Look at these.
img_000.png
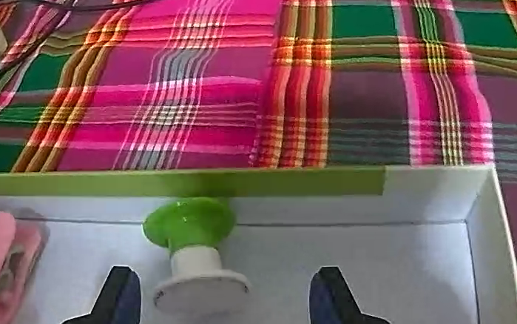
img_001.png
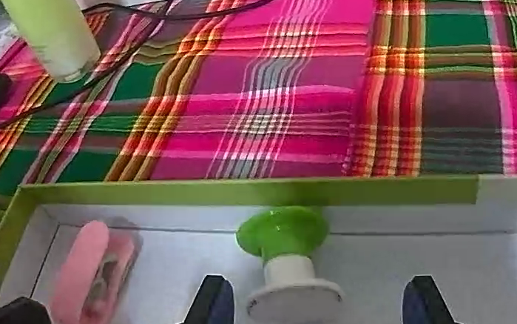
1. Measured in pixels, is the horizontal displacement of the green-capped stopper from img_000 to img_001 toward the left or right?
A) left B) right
B
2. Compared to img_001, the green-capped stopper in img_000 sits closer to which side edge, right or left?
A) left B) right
A
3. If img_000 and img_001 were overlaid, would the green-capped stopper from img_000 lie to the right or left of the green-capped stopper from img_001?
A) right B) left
B
